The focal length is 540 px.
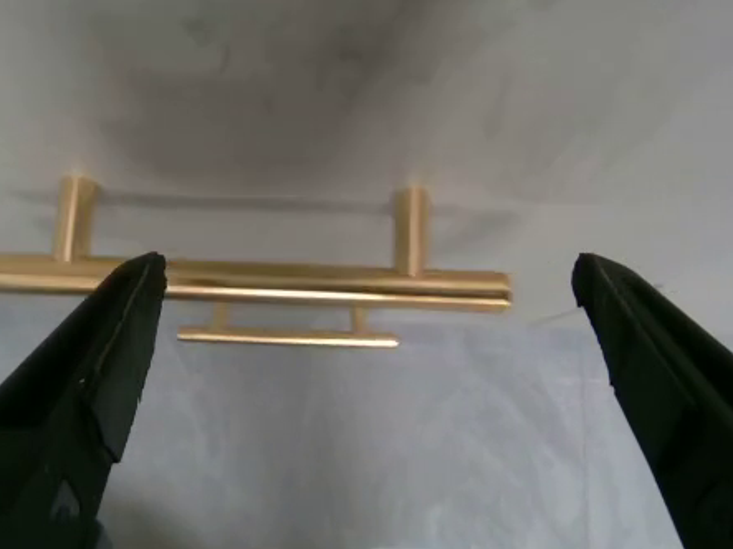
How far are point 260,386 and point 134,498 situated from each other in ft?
0.55

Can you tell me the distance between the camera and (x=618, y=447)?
21.47 inches

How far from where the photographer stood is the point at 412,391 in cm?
52.5

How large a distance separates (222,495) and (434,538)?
0.695ft

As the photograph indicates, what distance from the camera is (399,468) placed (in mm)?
530

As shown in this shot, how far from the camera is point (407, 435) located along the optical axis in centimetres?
52.8

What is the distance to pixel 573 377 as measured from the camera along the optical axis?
53.6 cm

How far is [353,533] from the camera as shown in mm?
526

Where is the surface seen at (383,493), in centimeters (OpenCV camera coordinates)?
(1.6, 21.6, 53.0)

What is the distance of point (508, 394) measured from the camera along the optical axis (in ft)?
1.75

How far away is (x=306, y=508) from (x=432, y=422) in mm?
150

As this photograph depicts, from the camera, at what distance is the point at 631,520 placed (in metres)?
0.54

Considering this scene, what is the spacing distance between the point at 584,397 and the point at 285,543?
1.071 feet

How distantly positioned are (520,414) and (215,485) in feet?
1.00

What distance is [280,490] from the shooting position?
52.1 centimetres

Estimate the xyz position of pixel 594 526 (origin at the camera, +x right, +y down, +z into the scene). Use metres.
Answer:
(0.224, 0.248, 0.539)

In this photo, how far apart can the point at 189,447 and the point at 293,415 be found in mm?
106

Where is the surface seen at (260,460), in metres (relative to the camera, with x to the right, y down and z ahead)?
(-0.103, 0.181, 0.517)
